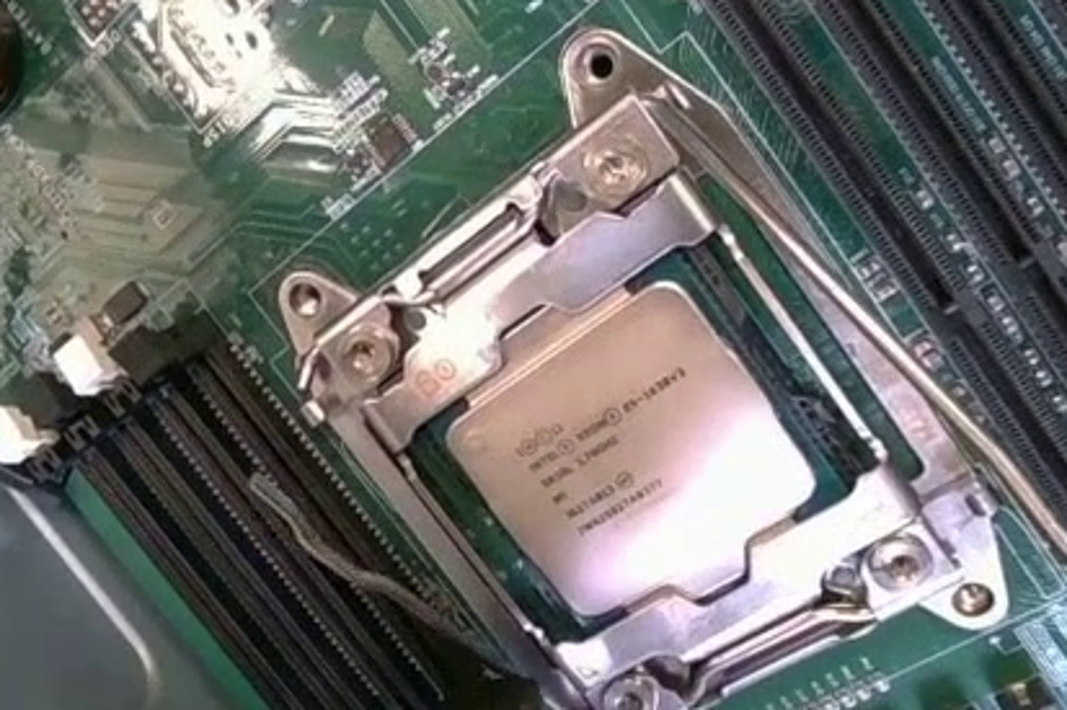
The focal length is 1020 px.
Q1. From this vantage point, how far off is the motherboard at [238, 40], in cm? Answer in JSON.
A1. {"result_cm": 15.4}

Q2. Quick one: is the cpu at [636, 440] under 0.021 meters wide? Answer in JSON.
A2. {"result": false}

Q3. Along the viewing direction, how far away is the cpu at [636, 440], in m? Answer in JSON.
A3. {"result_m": 0.149}

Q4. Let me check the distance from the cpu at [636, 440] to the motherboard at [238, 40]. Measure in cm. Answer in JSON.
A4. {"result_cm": 8.5}

